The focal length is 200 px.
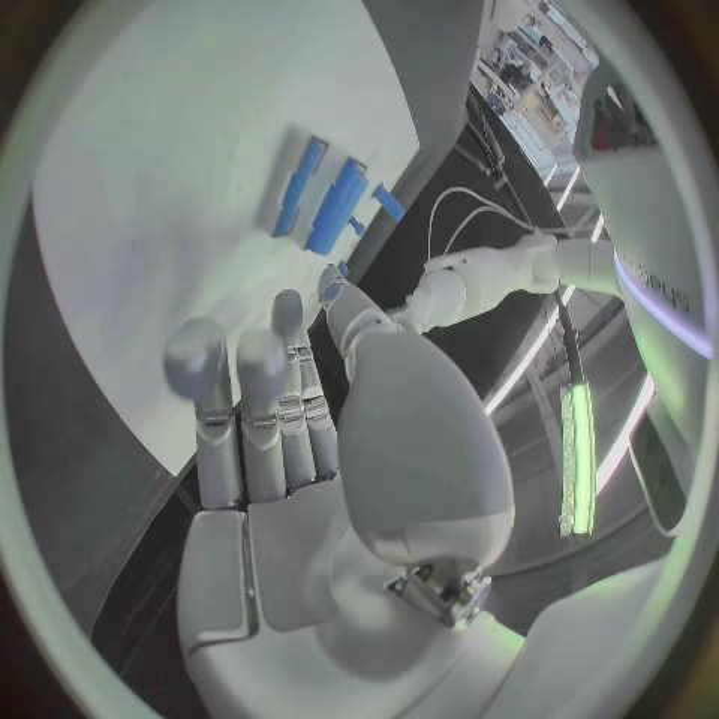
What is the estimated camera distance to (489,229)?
0.59 meters

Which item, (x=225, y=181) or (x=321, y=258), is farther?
(x=321, y=258)

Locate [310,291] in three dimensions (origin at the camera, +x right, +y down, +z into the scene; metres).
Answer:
(-0.065, -0.084, 0.308)

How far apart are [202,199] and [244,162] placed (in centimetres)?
2.4

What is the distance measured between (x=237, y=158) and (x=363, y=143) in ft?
0.38

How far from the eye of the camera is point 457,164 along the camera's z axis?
51.4cm

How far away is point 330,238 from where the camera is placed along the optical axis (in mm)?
144

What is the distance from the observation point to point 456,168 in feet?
1.71

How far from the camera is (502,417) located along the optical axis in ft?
8.54

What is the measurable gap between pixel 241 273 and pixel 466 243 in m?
0.77

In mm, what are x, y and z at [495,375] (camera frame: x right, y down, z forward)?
(865, 81, 1049)

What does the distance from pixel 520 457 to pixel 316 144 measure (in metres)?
3.34

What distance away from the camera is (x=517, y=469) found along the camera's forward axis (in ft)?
6.88

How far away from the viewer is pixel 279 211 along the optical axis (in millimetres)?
102

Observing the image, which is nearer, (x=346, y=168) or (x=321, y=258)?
(x=346, y=168)

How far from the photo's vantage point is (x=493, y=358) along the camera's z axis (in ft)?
3.31

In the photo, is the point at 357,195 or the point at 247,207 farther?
the point at 357,195

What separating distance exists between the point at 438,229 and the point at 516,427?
9.700 ft

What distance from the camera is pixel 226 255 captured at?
10.1 centimetres

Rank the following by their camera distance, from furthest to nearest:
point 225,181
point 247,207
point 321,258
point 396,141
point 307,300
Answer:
point 307,300, point 321,258, point 396,141, point 247,207, point 225,181

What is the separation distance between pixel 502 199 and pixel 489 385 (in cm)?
87.5

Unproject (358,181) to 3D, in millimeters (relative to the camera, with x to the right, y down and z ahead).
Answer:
(4, -95, 117)

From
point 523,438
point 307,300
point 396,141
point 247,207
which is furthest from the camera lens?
point 523,438
